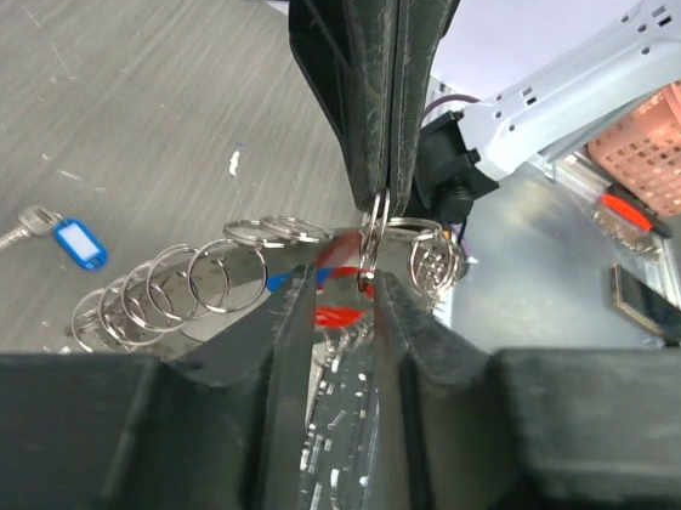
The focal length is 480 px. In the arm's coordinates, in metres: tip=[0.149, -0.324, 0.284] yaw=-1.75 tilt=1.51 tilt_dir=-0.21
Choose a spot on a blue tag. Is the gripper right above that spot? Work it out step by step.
Blue tag: at (74, 237)
Where the gripper would land: (182, 438)
Gap right in the picture ≈ -0.113 m
Gap up in the picture ≈ 0.136 m
Picture right, in the arm's axes = (cos(yaw), sin(yaw)) = (cos(-1.75), sin(-1.75)) = (-0.178, -0.984)
Picture up, in the arm's axes = (-sin(yaw), cos(yaw)) = (0.984, -0.178)
Move = gap right × picture right + gap up × picture up = -0.113 × (-0.178, -0.984) + 0.136 × (0.984, -0.178) = (0.154, 0.087) m
Target = tip + move = (0.149, -0.324) + (0.154, 0.087) = (0.303, -0.237) m
Distance to move = √(0.154² + 0.087²) = 0.177 m
Lined up (within 0.02 m)? 0.177 ≥ 0.02, so no
